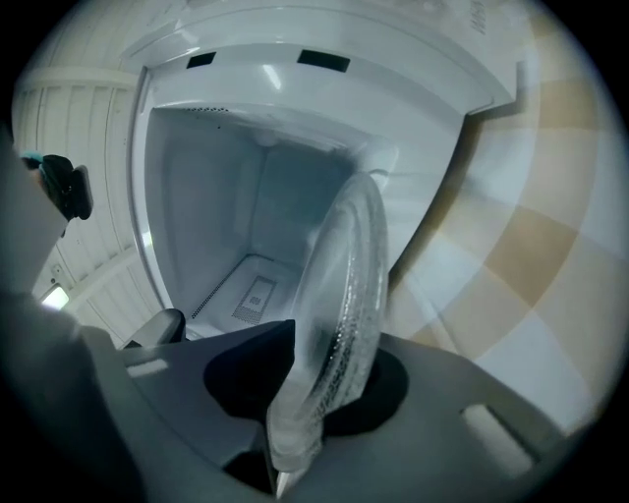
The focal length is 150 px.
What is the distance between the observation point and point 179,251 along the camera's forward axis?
164 mm

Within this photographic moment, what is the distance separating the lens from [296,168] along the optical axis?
264mm

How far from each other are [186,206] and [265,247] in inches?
9.06

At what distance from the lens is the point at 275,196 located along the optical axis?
0.995 feet

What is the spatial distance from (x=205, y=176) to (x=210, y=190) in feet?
0.081

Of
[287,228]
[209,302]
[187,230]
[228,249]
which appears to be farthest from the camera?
[287,228]

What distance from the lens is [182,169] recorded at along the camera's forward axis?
13.3 centimetres

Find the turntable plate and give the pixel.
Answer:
[345,295]

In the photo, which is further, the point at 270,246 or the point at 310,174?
the point at 270,246

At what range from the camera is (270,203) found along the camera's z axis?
0.312 meters

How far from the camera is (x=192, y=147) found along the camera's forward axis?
136 millimetres

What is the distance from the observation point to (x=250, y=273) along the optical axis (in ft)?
1.127

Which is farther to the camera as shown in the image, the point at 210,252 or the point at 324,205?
the point at 324,205

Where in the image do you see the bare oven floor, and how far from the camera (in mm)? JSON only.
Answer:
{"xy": [257, 293], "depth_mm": 314}

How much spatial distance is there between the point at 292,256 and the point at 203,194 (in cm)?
25.3

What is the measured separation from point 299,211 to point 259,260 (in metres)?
0.170

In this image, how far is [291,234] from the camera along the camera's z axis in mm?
350

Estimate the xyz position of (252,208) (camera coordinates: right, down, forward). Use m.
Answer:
(-0.135, -0.090, 0.315)

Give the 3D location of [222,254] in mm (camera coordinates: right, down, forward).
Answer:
(-176, 12, 267)
